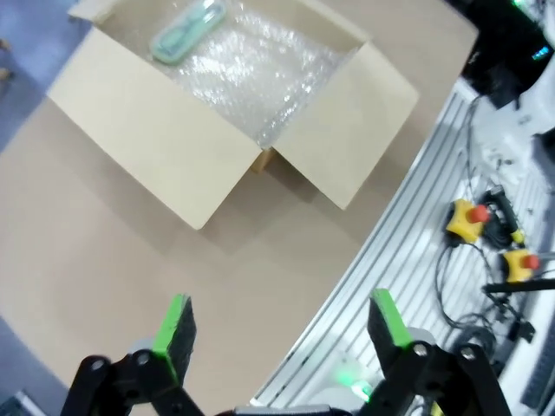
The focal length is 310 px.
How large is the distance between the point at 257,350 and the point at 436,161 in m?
0.611

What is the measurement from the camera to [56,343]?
14.49 inches

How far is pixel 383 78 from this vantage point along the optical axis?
16.84 inches

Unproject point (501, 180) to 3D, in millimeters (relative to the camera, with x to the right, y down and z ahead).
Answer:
(625, -89, 716)

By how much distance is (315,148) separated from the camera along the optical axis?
0.383 meters

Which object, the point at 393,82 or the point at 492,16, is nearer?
the point at 393,82

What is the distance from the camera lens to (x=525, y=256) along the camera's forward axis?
61.6 centimetres

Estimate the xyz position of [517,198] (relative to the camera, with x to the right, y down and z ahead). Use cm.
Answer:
(71.9, -4.1, 74.7)

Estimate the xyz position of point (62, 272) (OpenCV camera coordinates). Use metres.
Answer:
(-0.323, 0.090, 0.392)

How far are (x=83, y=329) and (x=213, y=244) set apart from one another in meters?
0.242

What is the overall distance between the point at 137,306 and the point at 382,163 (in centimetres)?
45.0

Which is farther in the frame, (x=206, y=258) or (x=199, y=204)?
(x=206, y=258)

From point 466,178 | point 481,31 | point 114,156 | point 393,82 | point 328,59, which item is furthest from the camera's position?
point 481,31

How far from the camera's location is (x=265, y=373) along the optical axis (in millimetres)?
418

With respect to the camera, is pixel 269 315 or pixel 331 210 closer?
pixel 269 315

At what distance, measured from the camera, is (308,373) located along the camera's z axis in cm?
56.0

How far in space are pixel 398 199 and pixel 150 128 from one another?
1.749 ft

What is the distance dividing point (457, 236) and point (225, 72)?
2.006ft

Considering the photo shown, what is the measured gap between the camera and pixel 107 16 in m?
0.387

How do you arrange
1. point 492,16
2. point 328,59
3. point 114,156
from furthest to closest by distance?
point 492,16
point 328,59
point 114,156

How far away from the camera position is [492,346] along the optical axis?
0.620 metres

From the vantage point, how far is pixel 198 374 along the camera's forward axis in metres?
0.402

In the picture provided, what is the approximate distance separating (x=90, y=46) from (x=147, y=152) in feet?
0.690
